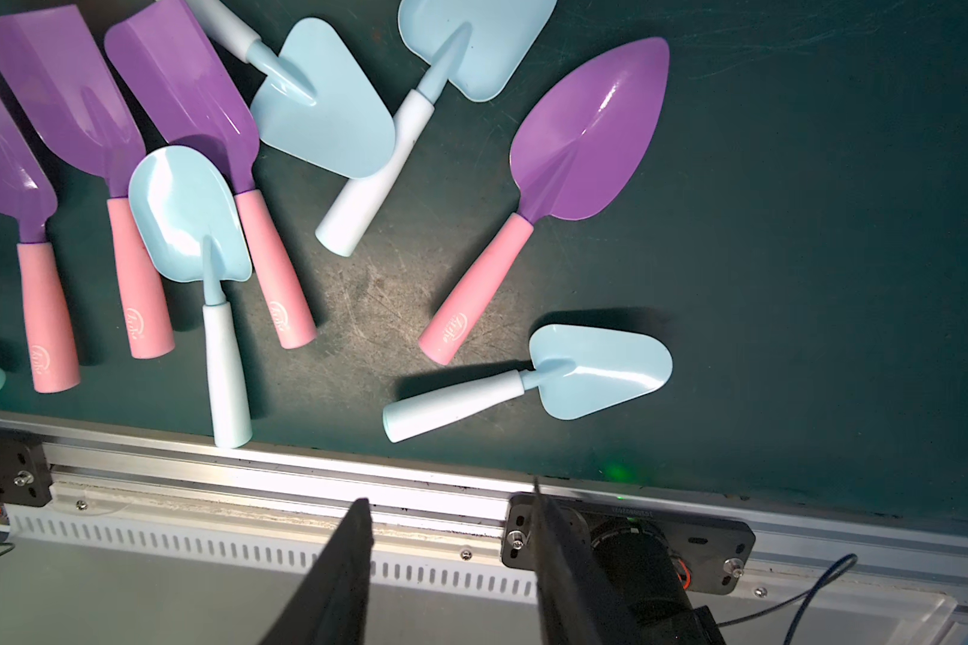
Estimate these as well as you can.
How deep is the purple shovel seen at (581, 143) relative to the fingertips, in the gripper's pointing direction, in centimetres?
19.5 centimeters along the approach axis.
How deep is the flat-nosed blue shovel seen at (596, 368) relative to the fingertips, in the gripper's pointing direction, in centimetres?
17.0 centimeters along the approach axis.
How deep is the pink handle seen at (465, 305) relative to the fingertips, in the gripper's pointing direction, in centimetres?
16.6 centimeters along the approach axis.
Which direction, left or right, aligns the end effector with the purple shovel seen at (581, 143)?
From what I can see, right.
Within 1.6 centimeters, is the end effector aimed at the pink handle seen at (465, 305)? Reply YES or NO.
NO
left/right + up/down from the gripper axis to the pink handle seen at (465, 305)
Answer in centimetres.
Aligning the claw with the pink handle seen at (465, 305) in the gripper frame takes 1.2 centimeters right and 3.0 centimeters down.
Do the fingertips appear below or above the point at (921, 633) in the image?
In the image, the fingertips are above the point at (921, 633).
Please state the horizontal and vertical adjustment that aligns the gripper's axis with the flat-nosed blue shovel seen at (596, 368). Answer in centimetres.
To line the gripper up with the flat-nosed blue shovel seen at (596, 368) in its own frame, it should move 10.5 centimeters right and 7.7 centimeters down.
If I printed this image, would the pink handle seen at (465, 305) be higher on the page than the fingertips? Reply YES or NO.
YES.
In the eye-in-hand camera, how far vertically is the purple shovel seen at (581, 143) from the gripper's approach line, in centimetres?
The purple shovel seen at (581, 143) is 5.8 centimeters up.
